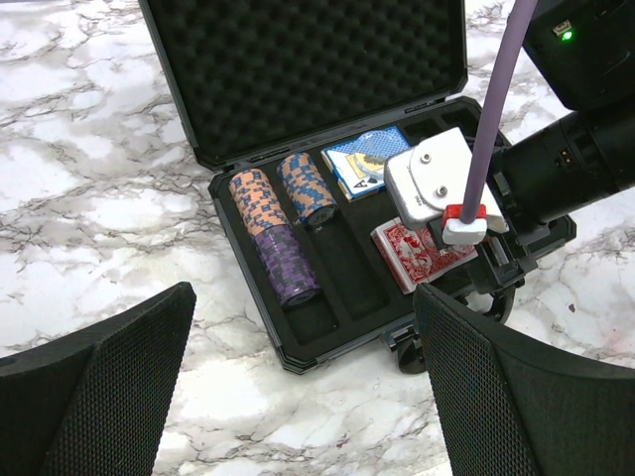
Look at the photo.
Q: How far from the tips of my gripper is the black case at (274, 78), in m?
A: 0.316 m
